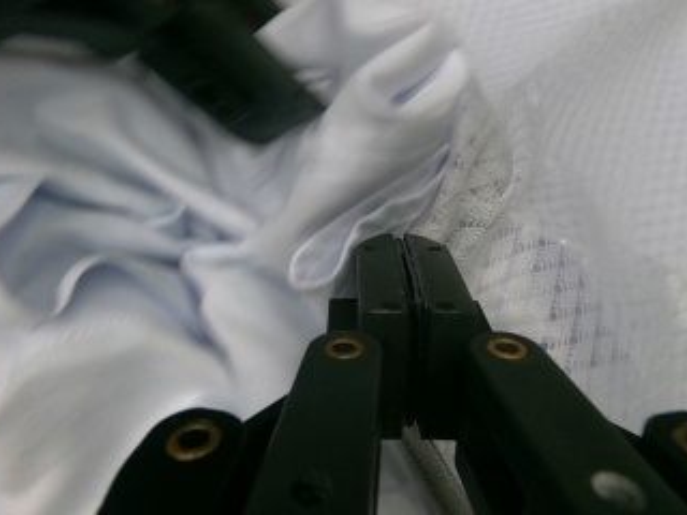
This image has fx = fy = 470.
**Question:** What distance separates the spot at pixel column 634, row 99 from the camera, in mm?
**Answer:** That's 205mm.

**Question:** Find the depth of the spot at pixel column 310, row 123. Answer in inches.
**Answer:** Somewhere near 5.6in.

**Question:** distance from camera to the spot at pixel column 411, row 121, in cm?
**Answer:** Estimated at 13.0cm.

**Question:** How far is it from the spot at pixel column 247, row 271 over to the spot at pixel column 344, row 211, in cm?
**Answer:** My estimate is 3.3cm.

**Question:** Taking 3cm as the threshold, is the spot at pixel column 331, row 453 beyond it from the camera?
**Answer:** yes

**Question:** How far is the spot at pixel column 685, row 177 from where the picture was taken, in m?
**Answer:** That's 0.194m.

